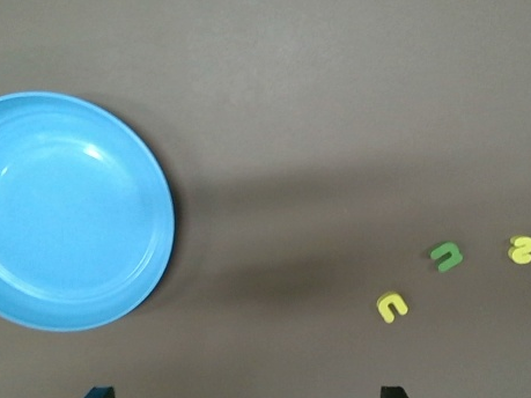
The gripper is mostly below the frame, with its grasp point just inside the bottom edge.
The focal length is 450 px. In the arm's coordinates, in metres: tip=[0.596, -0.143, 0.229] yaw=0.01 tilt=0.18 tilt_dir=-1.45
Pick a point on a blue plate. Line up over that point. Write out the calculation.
Blue plate: at (49, 209)
Going straight down, the gripper lands at: (259, 226)
Gap right in the picture ≈ -0.176 m
Gap up in the picture ≈ 0.022 m
Picture right, in the arm's axes = (cos(yaw), sin(yaw)) = (cos(0.01), sin(0.01)) = (1.000, 0.010)
Picture up, in the arm's axes = (-sin(yaw), cos(yaw)) = (-0.010, 1.000)
Move = gap right × picture right + gap up × picture up = -0.176 × (1.000, 0.010) + 0.022 × (-0.010, 1.000) = (-0.176, 0.020) m
Target = tip + move = (0.596, -0.143) + (-0.176, 0.020) = (0.420, -0.123) m
Length of the move = √((-0.176)² + 0.020²) = 0.177 m
Already lined up (within 0.02 m)? 0.177 ≥ 0.02, so no
